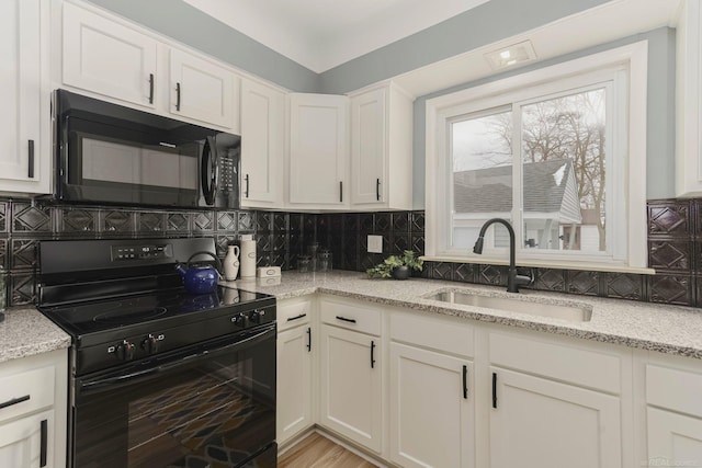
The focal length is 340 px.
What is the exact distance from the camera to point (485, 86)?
2.11m

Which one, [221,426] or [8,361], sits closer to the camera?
[8,361]

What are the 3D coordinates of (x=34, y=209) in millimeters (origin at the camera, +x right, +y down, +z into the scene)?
(-1445, -110, 1534)

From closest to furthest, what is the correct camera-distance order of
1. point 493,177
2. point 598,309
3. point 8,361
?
point 8,361, point 598,309, point 493,177

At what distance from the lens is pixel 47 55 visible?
1.35 meters

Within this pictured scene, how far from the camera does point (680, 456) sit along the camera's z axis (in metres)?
1.05

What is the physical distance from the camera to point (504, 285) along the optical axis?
2.03 meters

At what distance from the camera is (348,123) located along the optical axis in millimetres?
2377

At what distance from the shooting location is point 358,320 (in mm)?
1817

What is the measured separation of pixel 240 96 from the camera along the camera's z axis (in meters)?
2.05

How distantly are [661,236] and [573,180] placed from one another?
1.59 feet

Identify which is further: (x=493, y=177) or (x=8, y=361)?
(x=493, y=177)

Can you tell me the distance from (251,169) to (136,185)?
0.72 meters

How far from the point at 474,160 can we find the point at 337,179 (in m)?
0.94

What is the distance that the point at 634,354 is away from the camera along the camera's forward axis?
1118mm

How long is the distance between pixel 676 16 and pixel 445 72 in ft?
3.41

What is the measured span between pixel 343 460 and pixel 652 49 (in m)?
2.59

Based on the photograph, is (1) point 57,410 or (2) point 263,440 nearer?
(1) point 57,410

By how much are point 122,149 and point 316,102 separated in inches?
51.1

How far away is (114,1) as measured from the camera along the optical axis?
1.66 meters

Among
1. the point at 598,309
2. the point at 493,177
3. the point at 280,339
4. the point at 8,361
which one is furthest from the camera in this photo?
the point at 493,177

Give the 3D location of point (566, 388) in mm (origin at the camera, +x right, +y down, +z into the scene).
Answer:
(788, 565, 1228)

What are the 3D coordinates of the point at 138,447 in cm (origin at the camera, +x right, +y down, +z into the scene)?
(-75, 75, 119)
